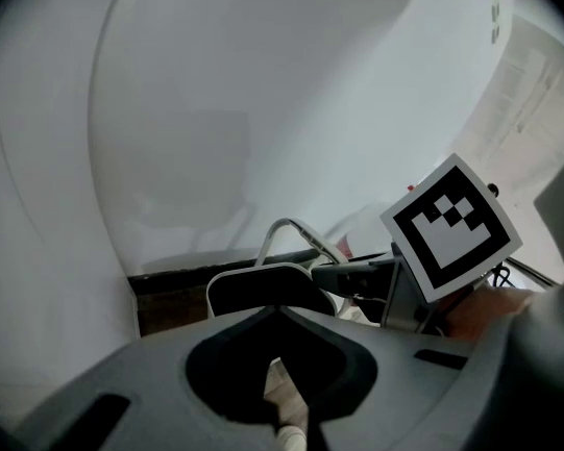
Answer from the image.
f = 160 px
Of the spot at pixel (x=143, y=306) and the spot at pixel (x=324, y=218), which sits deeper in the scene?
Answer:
spot at pixel (x=324, y=218)
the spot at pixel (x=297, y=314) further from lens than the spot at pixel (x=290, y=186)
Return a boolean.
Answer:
false
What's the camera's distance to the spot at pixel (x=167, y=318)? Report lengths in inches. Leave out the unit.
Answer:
11.7
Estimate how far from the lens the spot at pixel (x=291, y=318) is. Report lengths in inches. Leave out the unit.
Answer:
3.3
